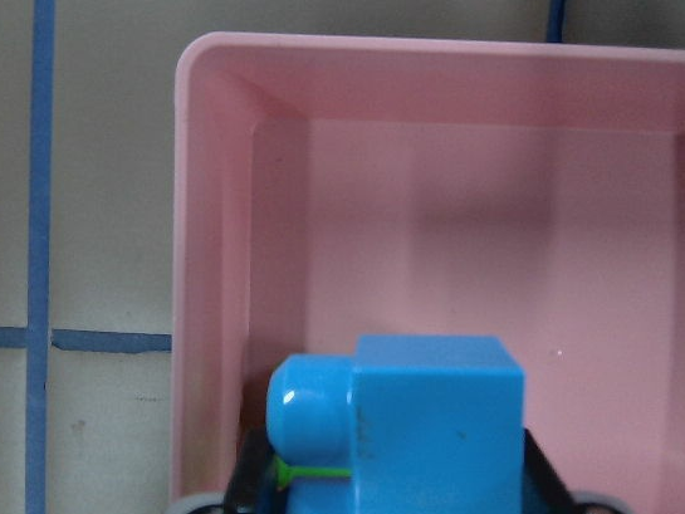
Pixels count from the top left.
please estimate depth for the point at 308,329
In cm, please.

28.5 cm

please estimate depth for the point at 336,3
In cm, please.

27.7 cm

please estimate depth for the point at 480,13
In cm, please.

27.8 cm

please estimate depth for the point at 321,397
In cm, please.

13.7 cm

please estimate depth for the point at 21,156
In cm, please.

28.2 cm

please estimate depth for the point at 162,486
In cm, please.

29.6 cm

